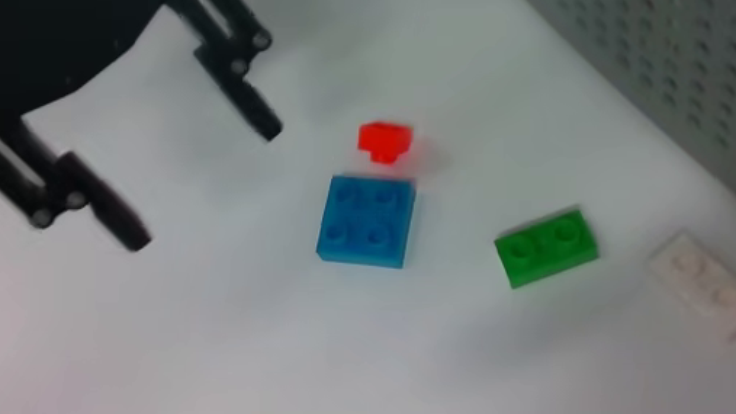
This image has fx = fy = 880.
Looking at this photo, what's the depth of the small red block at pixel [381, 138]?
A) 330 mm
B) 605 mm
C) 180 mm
A
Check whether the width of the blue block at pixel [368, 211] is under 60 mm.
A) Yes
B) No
A
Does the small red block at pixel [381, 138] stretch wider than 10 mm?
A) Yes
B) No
A
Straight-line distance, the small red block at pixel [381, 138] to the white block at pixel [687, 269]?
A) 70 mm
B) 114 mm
B
